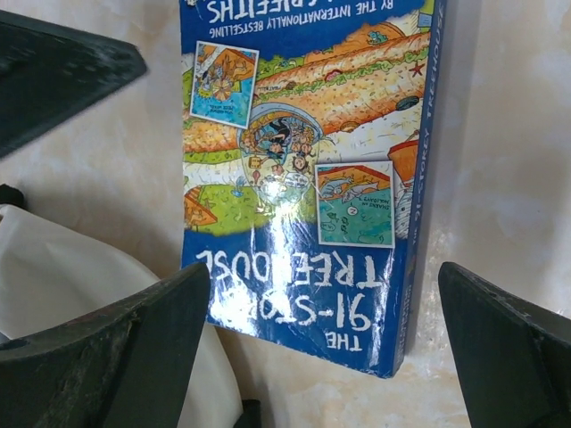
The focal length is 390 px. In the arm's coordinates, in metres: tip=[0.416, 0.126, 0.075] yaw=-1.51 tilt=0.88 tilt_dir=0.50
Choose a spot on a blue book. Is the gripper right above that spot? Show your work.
Blue book: at (310, 71)
Where the gripper would land: (356, 256)
Error right in the picture ~ -0.022 m
Error up in the picture ~ 0.083 m
Picture right, in the arm's axes = (cos(yaw), sin(yaw)) = (cos(-1.51), sin(-1.51)) = (0.061, -0.998)
Picture up, in the arm's axes = (-sin(yaw), cos(yaw)) = (0.998, 0.061)
Move = error right * picture right + error up * picture up = -0.022 * (0.061, -0.998) + 0.083 * (0.998, 0.061) = (0.081, 0.027) m
New position = tip + move = (0.416, 0.126) + (0.081, 0.027) = (0.497, 0.153) m
Length of the move = sqrt(0.081**2 + 0.027**2) = 0.085 m
Lined up (within 0.02 m)? 0.085 >= 0.02, so no
